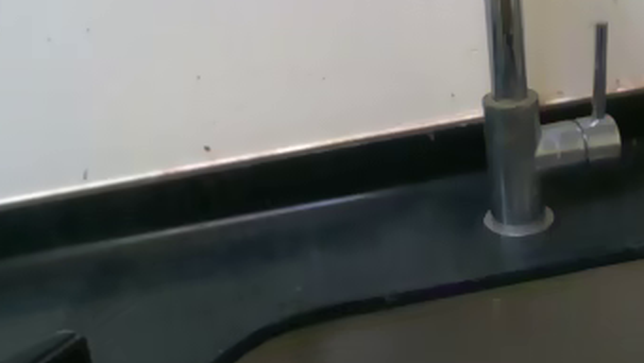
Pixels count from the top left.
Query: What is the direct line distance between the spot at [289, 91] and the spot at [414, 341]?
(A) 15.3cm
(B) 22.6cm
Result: (B)
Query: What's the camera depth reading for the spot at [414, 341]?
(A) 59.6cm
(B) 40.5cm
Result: (B)
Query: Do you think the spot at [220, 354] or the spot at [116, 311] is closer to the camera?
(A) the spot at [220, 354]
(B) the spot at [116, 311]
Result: (A)
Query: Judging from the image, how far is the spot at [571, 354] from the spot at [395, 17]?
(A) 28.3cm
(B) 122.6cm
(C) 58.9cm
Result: (A)
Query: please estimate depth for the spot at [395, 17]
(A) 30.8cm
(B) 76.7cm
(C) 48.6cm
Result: (C)
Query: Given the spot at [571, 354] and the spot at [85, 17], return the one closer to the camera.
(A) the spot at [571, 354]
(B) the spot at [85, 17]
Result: (A)
